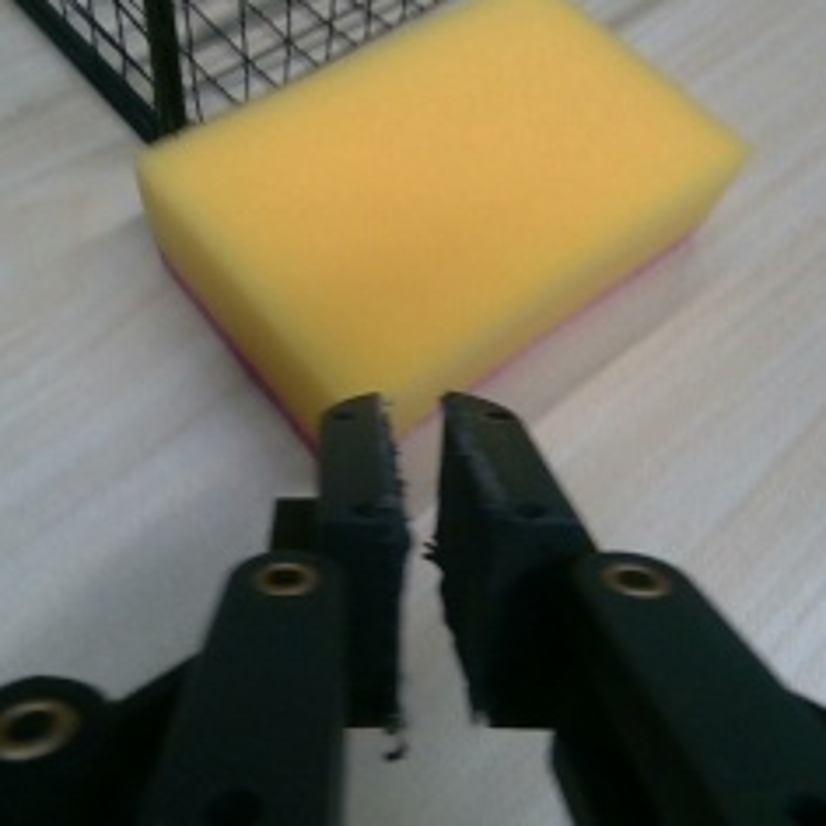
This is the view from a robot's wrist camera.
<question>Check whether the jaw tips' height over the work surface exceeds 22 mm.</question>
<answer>Yes.</answer>
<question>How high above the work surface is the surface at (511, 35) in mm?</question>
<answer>29 mm.</answer>
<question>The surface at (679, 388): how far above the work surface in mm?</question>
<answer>0 mm.</answer>
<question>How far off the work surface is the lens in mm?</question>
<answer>144 mm.</answer>
